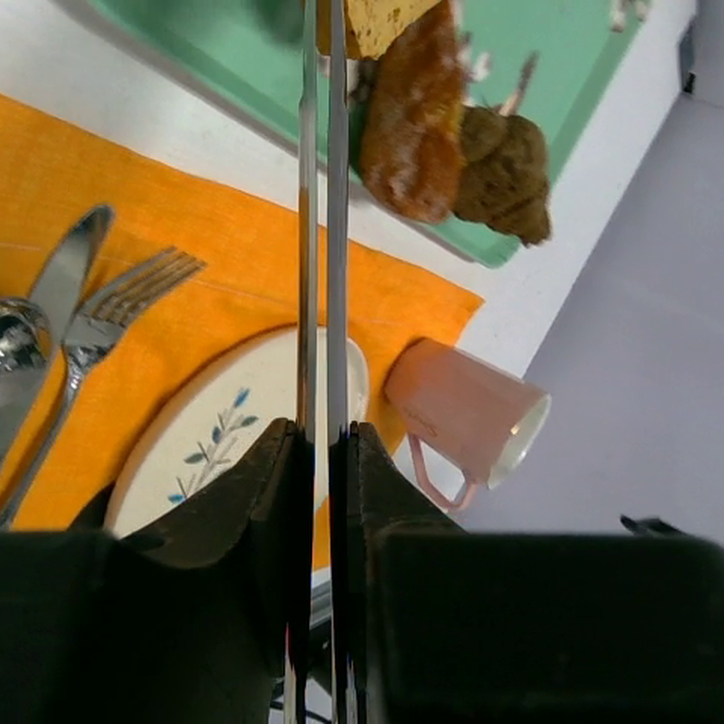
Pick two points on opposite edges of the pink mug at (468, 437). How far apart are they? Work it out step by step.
Actual size ≈ 11.6 cm
Edge pixels: (388, 399), (519, 461)
Size in pixels = √((519 − 388)² + (461 − 399)²) = 145 px
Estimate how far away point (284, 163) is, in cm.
27.6
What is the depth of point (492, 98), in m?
0.387
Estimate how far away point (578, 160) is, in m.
0.572
